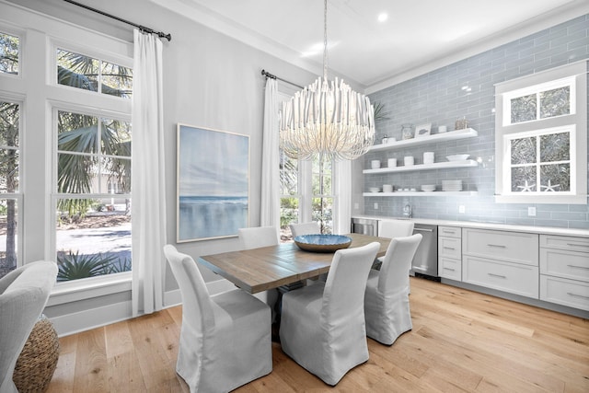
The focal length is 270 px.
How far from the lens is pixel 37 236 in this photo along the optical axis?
2227 millimetres

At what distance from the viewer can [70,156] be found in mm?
2471

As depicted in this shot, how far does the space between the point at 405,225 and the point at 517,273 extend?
1344 mm

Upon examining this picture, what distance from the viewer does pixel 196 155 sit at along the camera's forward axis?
310cm

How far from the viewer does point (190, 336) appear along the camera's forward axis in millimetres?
1707

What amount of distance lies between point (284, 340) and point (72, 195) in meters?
2.31

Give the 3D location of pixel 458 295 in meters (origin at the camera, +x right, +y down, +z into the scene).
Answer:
(2.02, 1.23, 3.29)

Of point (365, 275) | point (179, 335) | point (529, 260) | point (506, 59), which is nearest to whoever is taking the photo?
point (365, 275)

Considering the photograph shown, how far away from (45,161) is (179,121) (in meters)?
1.23

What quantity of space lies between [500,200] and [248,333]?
3629mm

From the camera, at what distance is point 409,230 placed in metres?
3.16

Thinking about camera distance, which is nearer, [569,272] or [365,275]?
[365,275]

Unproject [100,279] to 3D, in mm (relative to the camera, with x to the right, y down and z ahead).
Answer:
(-1909, 816, 2633)

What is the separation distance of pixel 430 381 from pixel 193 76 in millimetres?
3586

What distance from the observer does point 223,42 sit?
3.32 metres

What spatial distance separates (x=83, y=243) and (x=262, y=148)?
225 centimetres

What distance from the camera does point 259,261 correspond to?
2.08m

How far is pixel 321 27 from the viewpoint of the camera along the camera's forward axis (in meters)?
3.39

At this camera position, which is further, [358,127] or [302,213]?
[302,213]

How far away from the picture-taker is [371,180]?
517 centimetres

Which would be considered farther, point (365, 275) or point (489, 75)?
point (489, 75)

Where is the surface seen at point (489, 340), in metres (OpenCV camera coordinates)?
(1.66, 1.24, 2.29)

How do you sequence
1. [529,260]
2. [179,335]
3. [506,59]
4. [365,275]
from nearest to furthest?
1. [365,275]
2. [179,335]
3. [529,260]
4. [506,59]
